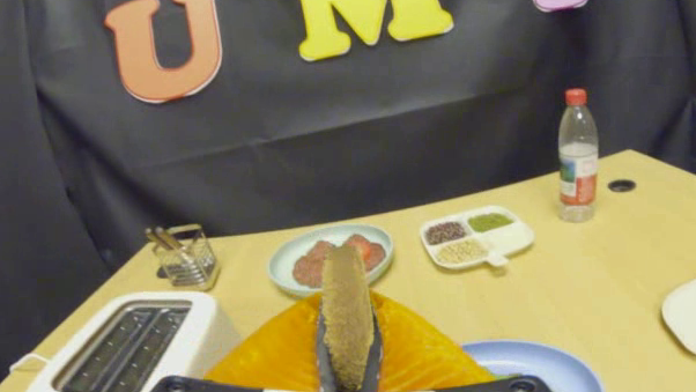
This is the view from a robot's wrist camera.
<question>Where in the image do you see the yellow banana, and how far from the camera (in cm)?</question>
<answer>not visible</answer>
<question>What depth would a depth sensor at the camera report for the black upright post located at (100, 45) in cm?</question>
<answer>black upright post not found</answer>
<question>Depth estimate for the point at (362, 117), please. Report lengths in cm.</question>
<answer>81.1</answer>
<question>how far past the desk located at (605, 282) is the point at (386, 224), depth-wise
Report lengths in cm.</question>
<answer>33.0</answer>
<question>Estimate, in the real 3D scene, the distance from the point at (272, 57) to the point at (167, 170). Report lengths in cm.</question>
<answer>41.2</answer>
